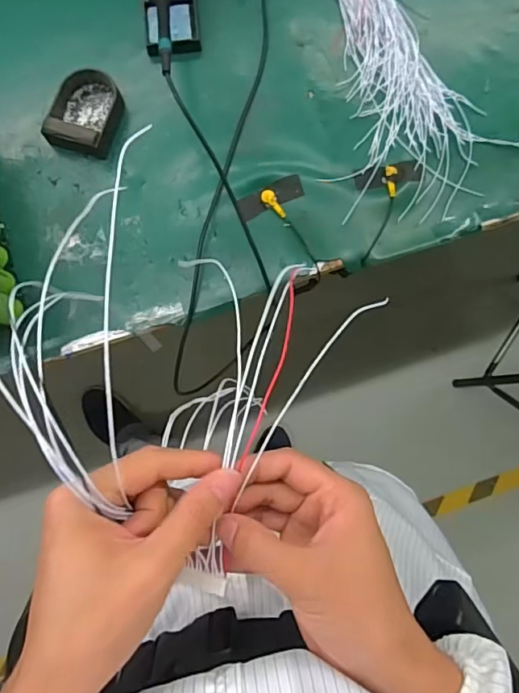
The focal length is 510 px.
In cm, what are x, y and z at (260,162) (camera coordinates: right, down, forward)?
(0.2, -23.0, 61.5)

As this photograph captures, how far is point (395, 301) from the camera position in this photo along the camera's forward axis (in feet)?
4.360

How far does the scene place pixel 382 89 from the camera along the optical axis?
0.619 m

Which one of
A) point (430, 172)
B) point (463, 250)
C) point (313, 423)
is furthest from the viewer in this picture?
point (313, 423)

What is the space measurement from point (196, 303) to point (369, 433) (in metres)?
0.917

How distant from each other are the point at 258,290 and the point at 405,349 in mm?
834

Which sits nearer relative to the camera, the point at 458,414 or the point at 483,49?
the point at 483,49

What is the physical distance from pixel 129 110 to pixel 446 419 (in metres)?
1.083

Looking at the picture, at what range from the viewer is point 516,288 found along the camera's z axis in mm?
1350

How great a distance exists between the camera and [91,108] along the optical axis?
2.035ft

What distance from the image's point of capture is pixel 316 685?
0.866ft

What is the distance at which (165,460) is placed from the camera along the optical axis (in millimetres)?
264

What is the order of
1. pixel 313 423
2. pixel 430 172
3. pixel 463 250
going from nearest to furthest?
pixel 430 172 → pixel 463 250 → pixel 313 423

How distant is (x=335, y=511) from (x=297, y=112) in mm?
515

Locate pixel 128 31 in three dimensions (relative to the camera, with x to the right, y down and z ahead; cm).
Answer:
(-17.6, -42.4, 65.2)

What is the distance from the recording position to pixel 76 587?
23.2 centimetres

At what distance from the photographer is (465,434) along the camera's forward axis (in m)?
1.331

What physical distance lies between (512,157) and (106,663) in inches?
26.31

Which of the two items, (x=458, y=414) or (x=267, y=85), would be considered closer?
(x=267, y=85)

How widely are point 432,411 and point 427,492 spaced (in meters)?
0.214

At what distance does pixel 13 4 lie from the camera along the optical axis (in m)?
0.649

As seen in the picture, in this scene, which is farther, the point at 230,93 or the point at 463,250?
the point at 463,250

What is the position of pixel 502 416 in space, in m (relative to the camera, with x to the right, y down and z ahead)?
(0.618, 0.175, 1.295)
